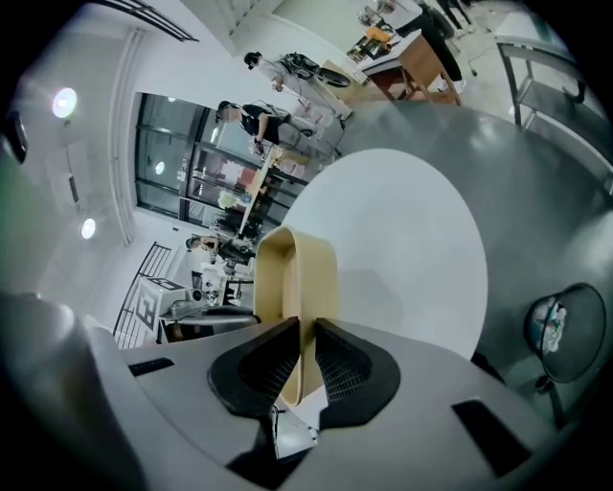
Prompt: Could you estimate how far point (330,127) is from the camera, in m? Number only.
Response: 2.09

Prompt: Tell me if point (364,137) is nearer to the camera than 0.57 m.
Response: no

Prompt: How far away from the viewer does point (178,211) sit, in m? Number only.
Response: 3.58

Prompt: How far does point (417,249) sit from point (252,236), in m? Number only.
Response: 4.66

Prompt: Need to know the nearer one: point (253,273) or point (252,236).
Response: point (253,273)

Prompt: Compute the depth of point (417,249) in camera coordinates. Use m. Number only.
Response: 0.14

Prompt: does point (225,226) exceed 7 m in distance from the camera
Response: no

